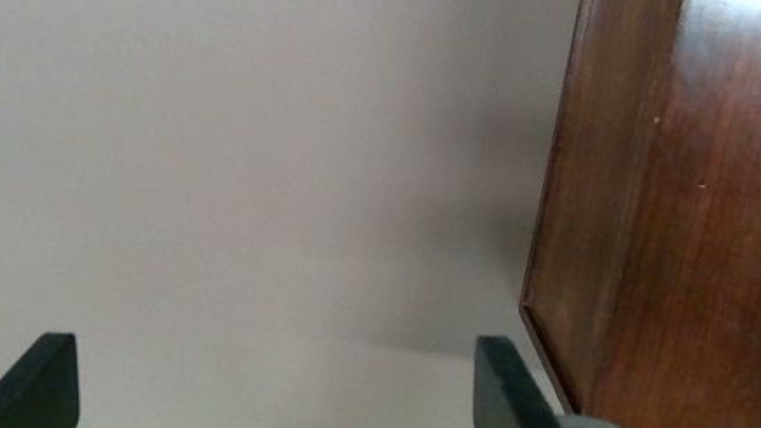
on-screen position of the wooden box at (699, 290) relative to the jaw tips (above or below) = Above.
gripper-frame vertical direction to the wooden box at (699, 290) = Down.
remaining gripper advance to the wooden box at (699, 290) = 26.9 cm.
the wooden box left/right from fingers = Right by 25.9 cm.
